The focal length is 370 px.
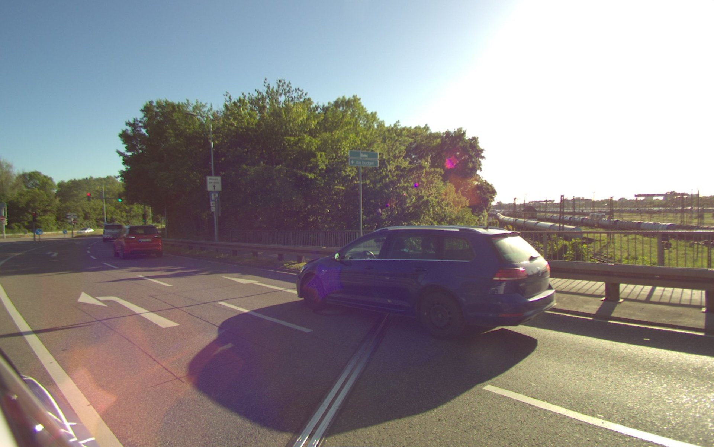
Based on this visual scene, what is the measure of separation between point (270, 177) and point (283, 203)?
5.17 feet

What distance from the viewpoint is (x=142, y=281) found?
10.9 m

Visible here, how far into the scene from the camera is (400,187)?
20086mm

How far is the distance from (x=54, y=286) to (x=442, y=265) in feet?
35.3

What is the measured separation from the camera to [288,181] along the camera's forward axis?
895 inches

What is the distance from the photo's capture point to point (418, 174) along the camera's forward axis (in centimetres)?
1961

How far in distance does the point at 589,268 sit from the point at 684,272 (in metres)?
3.14

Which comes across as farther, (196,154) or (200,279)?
(196,154)

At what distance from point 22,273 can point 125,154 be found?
82.7 ft

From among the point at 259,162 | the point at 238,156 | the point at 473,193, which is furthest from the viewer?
the point at 473,193

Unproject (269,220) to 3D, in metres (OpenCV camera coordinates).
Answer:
(-4.69, -0.11, 21.20)

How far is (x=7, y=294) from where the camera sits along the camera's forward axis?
8851 millimetres

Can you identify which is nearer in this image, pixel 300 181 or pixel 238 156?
pixel 300 181

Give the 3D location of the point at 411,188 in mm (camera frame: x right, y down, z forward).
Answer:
(3223, -1733, 19843)

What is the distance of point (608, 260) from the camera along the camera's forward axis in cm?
388

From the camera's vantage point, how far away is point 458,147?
49670mm

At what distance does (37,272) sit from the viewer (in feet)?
45.1

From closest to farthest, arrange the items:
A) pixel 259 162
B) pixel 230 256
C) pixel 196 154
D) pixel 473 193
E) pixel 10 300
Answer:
pixel 10 300
pixel 230 256
pixel 259 162
pixel 196 154
pixel 473 193

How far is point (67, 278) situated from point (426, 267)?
12247mm

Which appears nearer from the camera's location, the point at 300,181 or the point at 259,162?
the point at 300,181

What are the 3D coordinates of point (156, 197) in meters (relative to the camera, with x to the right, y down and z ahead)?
(-16.91, -2.10, 32.15)

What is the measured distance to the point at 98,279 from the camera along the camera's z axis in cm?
1125

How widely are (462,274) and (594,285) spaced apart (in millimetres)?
1392
